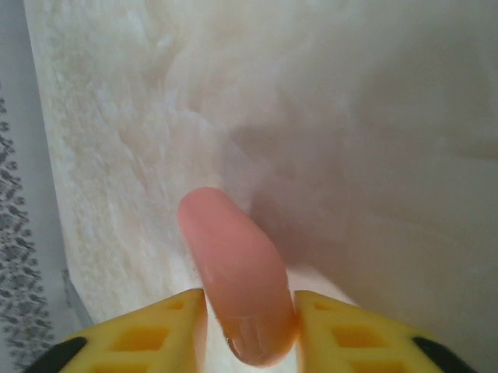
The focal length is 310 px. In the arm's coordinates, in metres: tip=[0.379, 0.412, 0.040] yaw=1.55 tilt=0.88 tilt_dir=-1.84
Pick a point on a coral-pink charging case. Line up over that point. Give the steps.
Coral-pink charging case: pixel (232, 265)
Spot straight below the gripper: (251, 305)
Gap right in the image ≈ 0.004 m
Gap up in the image ≈ 0.019 m
Image right, in the arm's axes = (cos(yaw), sin(yaw)) = (cos(1.55), sin(1.55)) = (0.021, 1.000)
Image up, in the arm's axes = (-sin(yaw), cos(yaw)) = (-1.000, 0.021)
Move = gap right × image right + gap up × image up = 0.004 × (0.021, 1.000) + 0.019 × (-1.000, 0.021) = (-0.019, 0.004) m
Goal = tip + move = (0.379, 0.412) + (-0.019, 0.004) = (0.360, 0.416) m
Length of the move = √((-0.019)² + 0.004²) = 0.019 m
Already lined up (within 0.02 m)? 0.019 < 0.02, so yes
